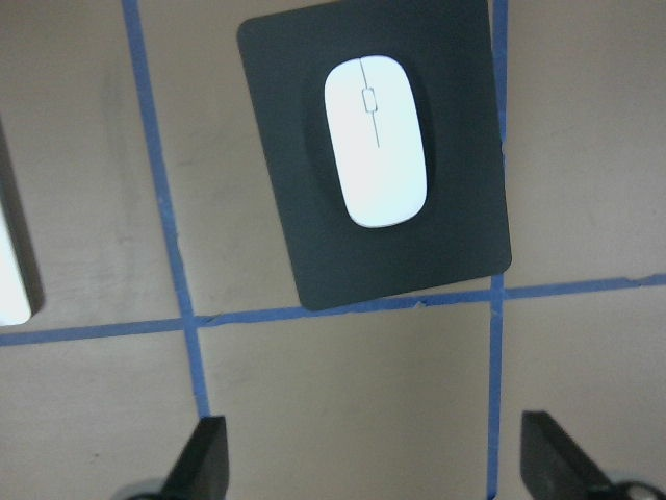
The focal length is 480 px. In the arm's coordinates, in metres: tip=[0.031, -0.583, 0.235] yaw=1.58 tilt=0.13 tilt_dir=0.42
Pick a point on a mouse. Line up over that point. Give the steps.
Mouse: pixel (368, 96)
Where the gripper would land: (335, 261)
Gap right in the image ≈ 0.024 m
Gap up in the image ≈ 0.127 m
Image right, in the arm's axes = (cos(yaw), sin(yaw)) = (cos(1.58), sin(1.58)) = (-0.009, 1.000)
Image up, in the arm's axes = (-sin(yaw), cos(yaw)) = (-1.000, -0.009)
Move = gap right × image right + gap up × image up = 0.024 × (-0.009, 1.000) + 0.127 × (-1.000, -0.009) = (-0.127, 0.023) m
New position = tip + move = (0.031, -0.583) + (-0.127, 0.023) = (-0.096, -0.560) m
Distance to move = √((-0.127)² + 0.023²) = 0.129 m
Lined up already (within 0.02 m)? 0.129 ≥ 0.02, so no
